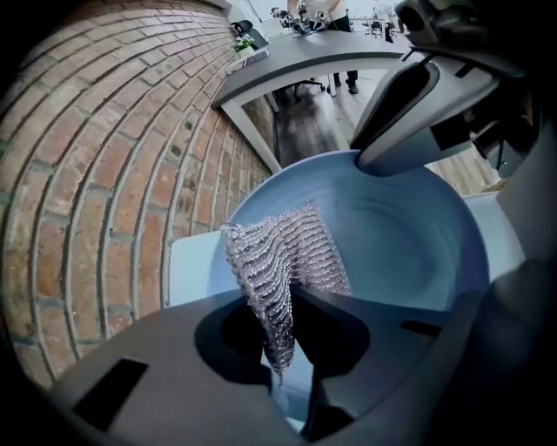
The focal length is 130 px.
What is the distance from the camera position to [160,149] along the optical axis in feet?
0.731

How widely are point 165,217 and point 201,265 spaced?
147 mm

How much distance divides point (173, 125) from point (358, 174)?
425mm

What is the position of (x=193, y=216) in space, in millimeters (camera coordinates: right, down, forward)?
(-204, -14, 299)

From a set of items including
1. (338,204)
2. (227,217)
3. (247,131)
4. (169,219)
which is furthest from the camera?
(247,131)

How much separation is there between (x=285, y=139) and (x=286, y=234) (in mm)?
1348

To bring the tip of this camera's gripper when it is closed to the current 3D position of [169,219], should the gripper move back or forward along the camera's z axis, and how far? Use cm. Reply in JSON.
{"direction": "forward", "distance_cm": 12.8}

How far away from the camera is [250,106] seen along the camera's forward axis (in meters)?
0.729

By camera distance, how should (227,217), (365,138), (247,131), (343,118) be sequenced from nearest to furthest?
(365,138) → (227,217) → (247,131) → (343,118)

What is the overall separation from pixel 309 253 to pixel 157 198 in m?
0.302

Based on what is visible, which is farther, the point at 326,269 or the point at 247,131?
the point at 247,131

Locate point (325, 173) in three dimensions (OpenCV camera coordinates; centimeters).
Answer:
(4.8, -4.7, 12.1)

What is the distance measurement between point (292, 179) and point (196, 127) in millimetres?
415

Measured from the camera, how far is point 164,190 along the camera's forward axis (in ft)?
0.761

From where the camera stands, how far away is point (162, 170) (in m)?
0.229

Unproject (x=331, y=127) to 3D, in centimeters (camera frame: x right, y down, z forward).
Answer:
(52.5, -89.4, 104.5)

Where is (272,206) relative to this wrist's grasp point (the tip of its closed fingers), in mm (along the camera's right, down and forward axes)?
(-11, -68, 18)

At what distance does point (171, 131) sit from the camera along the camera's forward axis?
0.246 metres

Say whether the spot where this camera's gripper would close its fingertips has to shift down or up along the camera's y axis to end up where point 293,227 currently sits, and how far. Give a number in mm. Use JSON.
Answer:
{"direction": "up", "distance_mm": 49}

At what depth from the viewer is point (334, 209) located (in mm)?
126

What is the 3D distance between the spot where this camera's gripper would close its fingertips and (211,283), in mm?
81

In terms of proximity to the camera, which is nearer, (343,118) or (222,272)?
(222,272)

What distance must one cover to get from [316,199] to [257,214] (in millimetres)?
61

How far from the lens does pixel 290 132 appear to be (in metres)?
1.178

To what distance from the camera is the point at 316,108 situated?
45.53 inches

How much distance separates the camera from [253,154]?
666 millimetres

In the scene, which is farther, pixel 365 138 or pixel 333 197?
pixel 333 197
